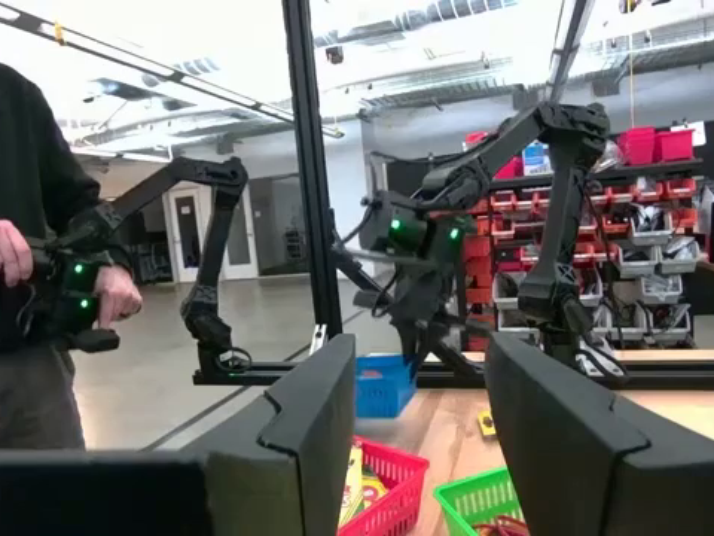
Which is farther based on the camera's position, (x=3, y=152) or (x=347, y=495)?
(x=3, y=152)

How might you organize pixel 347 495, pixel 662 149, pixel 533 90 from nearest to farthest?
pixel 347 495 < pixel 662 149 < pixel 533 90

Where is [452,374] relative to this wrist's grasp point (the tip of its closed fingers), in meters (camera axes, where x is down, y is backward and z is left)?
(0.150, -0.656, -0.139)

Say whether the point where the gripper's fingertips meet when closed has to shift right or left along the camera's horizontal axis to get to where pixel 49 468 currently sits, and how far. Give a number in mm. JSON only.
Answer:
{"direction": "left", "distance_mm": 37}

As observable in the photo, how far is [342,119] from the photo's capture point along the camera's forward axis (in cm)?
491.9

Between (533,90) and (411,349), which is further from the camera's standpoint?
(533,90)

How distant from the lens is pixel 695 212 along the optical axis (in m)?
1.976

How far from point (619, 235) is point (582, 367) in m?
1.624

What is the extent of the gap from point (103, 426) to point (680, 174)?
3195 millimetres

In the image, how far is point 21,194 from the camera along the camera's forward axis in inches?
27.05

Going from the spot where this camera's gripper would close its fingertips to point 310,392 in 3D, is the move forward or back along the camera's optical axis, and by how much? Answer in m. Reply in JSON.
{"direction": "back", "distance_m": 0.033}

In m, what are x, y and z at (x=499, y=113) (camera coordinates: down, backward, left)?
(-1.543, -4.804, -1.426)

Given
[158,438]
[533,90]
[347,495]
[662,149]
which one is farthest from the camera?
[533,90]

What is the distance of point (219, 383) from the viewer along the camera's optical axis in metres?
0.882

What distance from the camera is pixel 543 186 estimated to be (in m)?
2.201

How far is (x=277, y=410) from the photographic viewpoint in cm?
6.9

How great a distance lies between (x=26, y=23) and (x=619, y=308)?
362.7 cm

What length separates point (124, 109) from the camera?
483.9 cm

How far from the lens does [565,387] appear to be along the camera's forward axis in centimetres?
7.6

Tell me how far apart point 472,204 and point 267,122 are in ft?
15.812

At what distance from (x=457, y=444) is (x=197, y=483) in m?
0.581

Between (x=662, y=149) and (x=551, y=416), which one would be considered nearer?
(x=551, y=416)

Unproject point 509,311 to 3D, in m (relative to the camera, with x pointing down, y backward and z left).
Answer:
(0.219, -2.384, -0.760)

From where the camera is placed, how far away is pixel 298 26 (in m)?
0.756

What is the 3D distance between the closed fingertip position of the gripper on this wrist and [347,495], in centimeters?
35.0

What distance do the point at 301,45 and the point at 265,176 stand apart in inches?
176.68

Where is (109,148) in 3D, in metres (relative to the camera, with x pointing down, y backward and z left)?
(-1.221, -4.995, 2.524)
